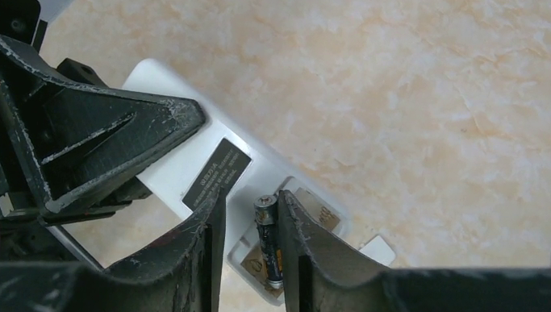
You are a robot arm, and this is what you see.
In this picture, how far from the camera is the surface at (65, 89)? (Unit: centimeters) Somewhere near 16.9 cm.
I'm trying to figure out how much farther back the surface at (202, 133) is than the surface at (298, 210). Any idea? (Unit: centimeters) About 4.5 cm.
At what distance from the camera does the surface at (272, 219) appear? (Unit: centimeters) The camera is 14.1 cm from the surface at (272, 219).
Estimate the distance between the camera and the surface at (79, 147). (Unit: centimeters) The depth is 16.1 cm.
From the camera, how far is the surface at (362, 226)? (Unit: centimeters) Roughly 44.5 cm from the viewpoint.
What's the z-distance of the surface at (372, 35) from the camera? (Unit: centimeters) It's about 47.3 cm away.
